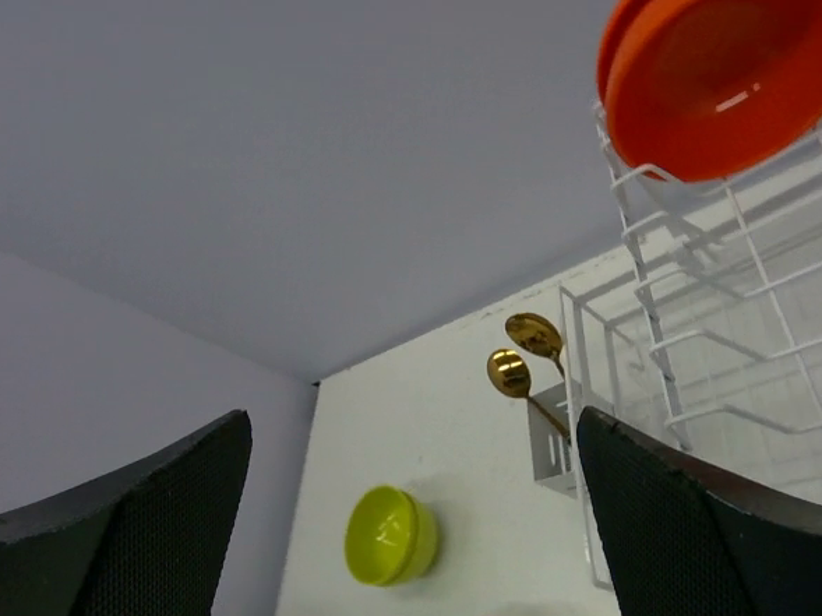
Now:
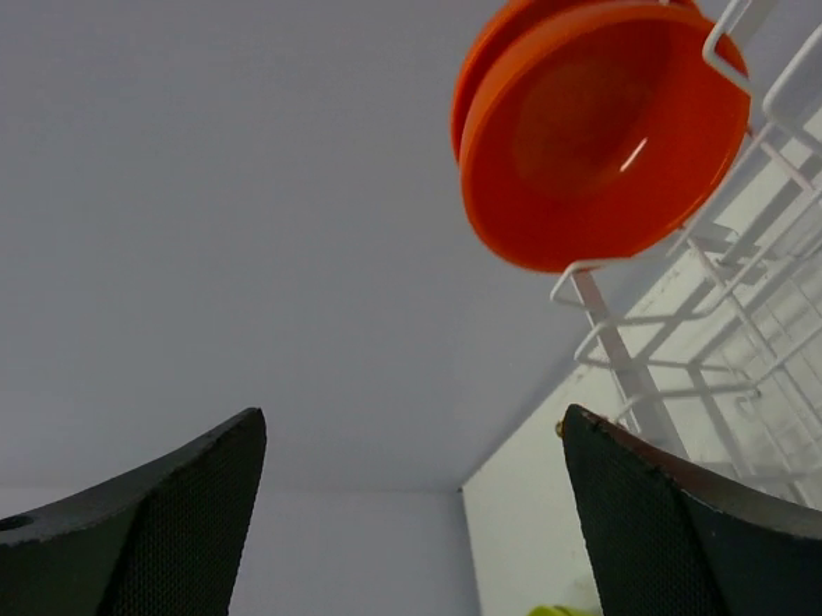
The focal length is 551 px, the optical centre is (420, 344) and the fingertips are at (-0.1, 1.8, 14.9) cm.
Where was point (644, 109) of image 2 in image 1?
[762, 65]
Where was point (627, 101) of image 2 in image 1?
[754, 52]
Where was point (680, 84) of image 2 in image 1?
[802, 56]
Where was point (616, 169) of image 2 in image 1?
[713, 107]
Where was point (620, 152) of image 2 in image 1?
[723, 93]
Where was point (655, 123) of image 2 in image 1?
[763, 82]
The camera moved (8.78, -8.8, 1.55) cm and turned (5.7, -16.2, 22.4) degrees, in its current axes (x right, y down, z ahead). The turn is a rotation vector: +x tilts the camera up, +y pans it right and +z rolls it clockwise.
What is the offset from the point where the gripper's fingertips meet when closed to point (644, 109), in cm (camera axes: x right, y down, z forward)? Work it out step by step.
Match in image 1: (762, 65)
Lens distortion: small
With the camera's turn undone = (762, 65) rotated by (-5.7, 16.2, -22.4) degrees = (834, -75)
Disparity in x = 834 − 644 = 190 px
Pixels from centre = 834 − 420 = 414 px
Depth = (focal length × move right − pixels from centre × move ahead) ÷ disparity = (551 × 8.78 − 414 × 1.55) ÷ 190 = (4837.78 − 641.7) ÷ 190 = 4196.08 ÷ 190 = 22.1 cm
Right of the camera = (x − centre x) × depth ÷ focal length = (644 − 420) × 22.1 ÷ 551 = 9.0 cm
Down from the camera = (y − centre y) × depth ÷ focal length = (109 − 344) × 22.1 ÷ 551 = -9.4 cm
Offset = (right, down, depth) − fingertips = (9.0, -9.4, 22.1) − (-0.1, 1.8, 14.9) = (9.1, -11.2, 7.2) cm
If I closed now, would that point be between the fingertips? no
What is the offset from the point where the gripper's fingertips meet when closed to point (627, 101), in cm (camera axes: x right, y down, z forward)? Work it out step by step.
Match in image 1: (754, 52)
Lens distortion: small
With the camera's turn undone = (754, 52) rotated by (-5.7, 16.2, -22.4) degrees = (817, -82)
Disparity in x = 817 − 627 = 190 px
Pixels from centre = 817 − 420 = 397 px
Depth = (focal length × move right − pixels from centre × move ahead) ÷ disparity = (551 × 8.78 − 397 × 1.55) ÷ 190 = (4837.78 − 615.35) ÷ 190 = 4222.43 ÷ 190 = 22.2 cm
Right of the camera = (x − centre x) × depth ÷ focal length = (627 − 420) × 22.2 ÷ 551 = 8.3 cm
Down from the camera = (y − centre y) × depth ÷ focal length = (101 − 344) × 22.2 ÷ 551 = -9.8 cm
Offset = (right, down, depth) − fingertips = (8.3, -9.8, 22.2) − (-0.1, 1.8, 14.9) = (8.4, -11.6, 7.3) cm
If I closed now, would that point be between the fingertips? no
